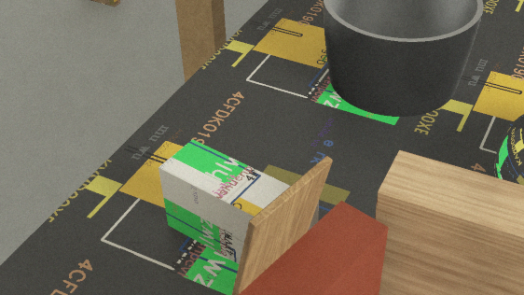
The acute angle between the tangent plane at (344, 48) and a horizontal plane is 85°.
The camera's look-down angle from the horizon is 41°.
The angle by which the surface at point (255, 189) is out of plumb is 90°.
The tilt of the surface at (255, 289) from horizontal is 0°.
